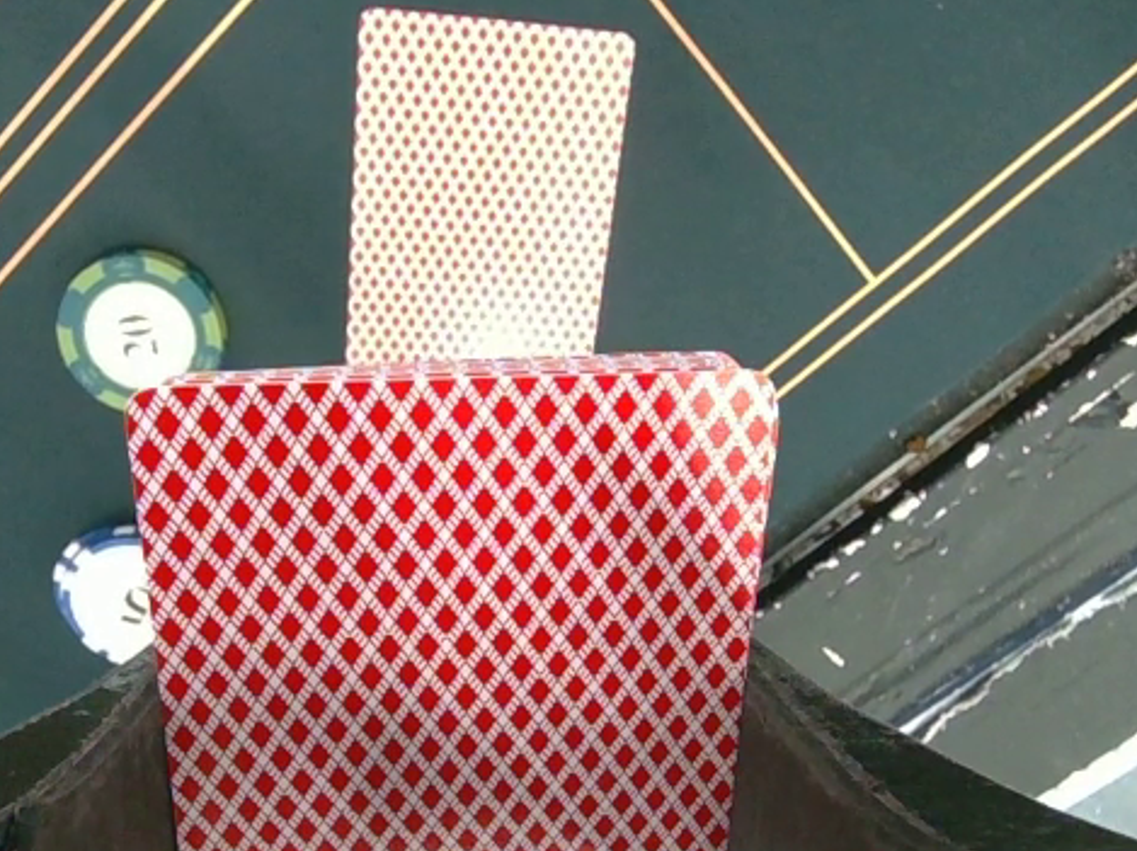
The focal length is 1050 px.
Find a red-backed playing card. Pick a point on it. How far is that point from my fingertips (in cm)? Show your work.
Where the fingertips would meet: at (467, 632), depth ≈ 14.9 cm
Red-backed playing card: at (490, 93), depth ≈ 24.3 cm
Forward = object depth - fingertip depth = 24.3 - 14.9 = 9.4 cm
Right of the fingertips ≈ 0.5 cm
Down from the fingertips ≈ -11.4 cm
Distance = √(forward² + right² + down²) = √(9.4² + 0.5² + (-11.4)²) = 14.8 cm
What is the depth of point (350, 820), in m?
0.113
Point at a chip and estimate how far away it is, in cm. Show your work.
Location: (139, 306)
Edges: (64, 355), (210, 289)
Size in the image = √((210 - 64)² + (355 - 289)²) = 160 px
Physical size ≈ 4.0 cm
Depth = focal length · physical size / size in the image = 1050 · 4.0 / 160 = 26.2 cm
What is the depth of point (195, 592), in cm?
10.3
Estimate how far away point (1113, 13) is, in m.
0.239
